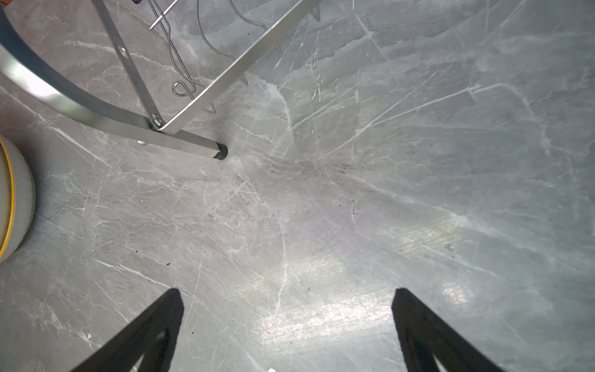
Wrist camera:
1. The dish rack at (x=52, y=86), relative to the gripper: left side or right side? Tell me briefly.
My answer: left.
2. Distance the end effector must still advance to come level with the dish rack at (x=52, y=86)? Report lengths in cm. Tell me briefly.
Approximately 4.5 centimetres.
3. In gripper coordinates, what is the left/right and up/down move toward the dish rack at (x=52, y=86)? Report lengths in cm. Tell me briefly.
Move 11.5 centimetres left and 8.2 centimetres up.
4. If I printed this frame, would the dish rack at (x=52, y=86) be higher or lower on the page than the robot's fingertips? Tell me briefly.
In the frame, the dish rack at (x=52, y=86) appears higher than the robot's fingertips.
